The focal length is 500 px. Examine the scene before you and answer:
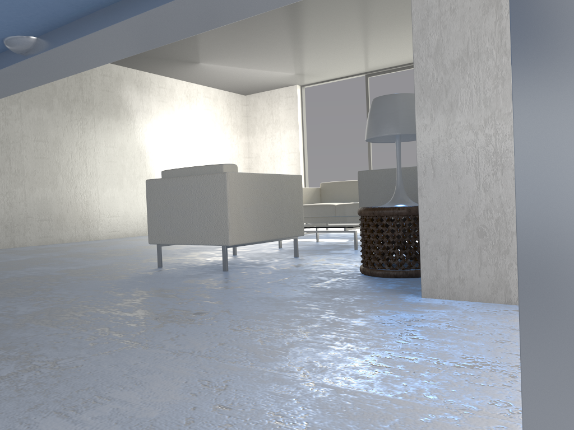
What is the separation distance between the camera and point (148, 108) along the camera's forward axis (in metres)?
7.63

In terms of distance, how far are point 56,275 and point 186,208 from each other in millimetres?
922

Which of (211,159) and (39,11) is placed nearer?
(39,11)

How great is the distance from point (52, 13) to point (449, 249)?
1505mm

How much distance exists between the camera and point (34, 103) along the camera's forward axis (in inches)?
244

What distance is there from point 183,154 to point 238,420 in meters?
7.58

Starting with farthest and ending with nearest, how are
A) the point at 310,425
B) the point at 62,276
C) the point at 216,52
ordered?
the point at 216,52
the point at 62,276
the point at 310,425

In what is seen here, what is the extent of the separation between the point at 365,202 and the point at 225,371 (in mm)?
2260

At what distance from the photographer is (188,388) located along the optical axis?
1.07 meters

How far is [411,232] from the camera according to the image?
2446 millimetres

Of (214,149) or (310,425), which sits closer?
(310,425)

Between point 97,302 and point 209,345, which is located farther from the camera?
point 97,302

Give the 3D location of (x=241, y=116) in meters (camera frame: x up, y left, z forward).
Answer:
(1.86, 0.85, 9.41)

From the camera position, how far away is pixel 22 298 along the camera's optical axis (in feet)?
7.56

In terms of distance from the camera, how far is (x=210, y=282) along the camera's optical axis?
101 inches

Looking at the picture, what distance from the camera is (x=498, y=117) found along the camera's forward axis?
1.76m

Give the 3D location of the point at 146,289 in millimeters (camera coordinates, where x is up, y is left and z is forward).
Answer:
(-364, 691, 2435)

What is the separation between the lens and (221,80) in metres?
8.32

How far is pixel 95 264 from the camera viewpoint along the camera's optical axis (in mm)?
3675

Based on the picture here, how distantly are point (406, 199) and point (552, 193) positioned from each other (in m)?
2.12

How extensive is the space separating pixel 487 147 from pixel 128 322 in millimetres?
1414

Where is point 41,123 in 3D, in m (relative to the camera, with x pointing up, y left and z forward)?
(1.15, 3.09, 6.26)

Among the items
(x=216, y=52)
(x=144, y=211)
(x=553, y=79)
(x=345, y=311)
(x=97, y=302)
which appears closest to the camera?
(x=553, y=79)
